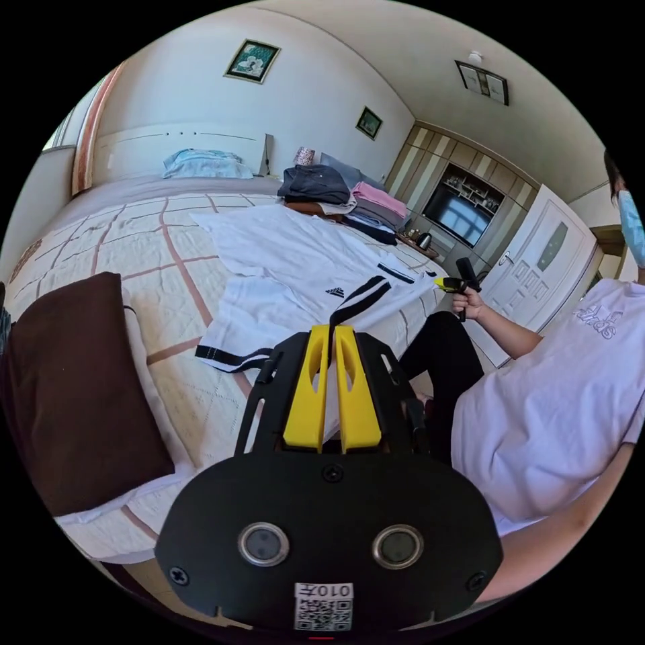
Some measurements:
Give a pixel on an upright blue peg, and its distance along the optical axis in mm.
This image doesn't seem to have an upright blue peg in it.
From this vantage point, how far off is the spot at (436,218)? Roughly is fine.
The spot at (436,218) sits about 3215 millimetres away.
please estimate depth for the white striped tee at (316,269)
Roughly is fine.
About 417 millimetres.
